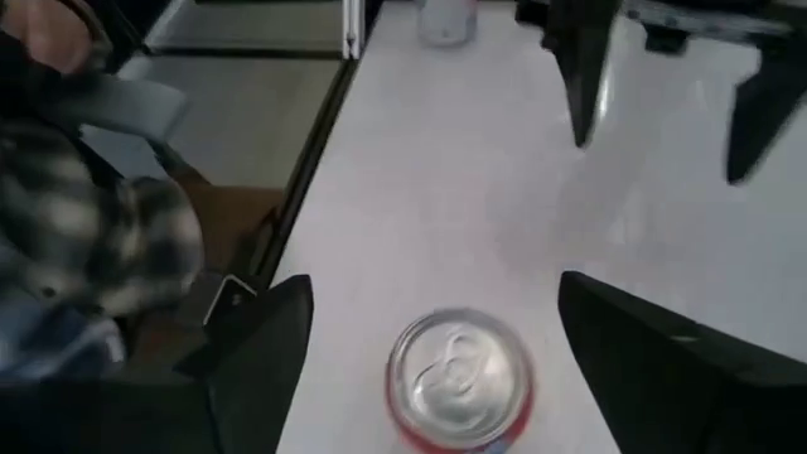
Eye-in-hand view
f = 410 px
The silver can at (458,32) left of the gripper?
No
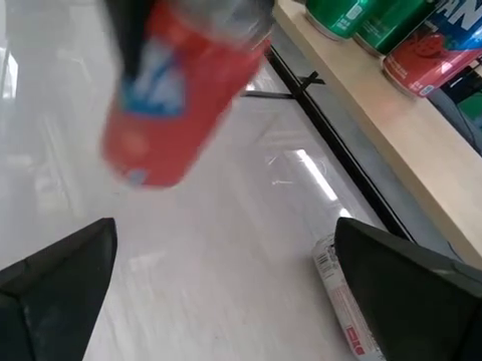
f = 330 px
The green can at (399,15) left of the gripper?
No
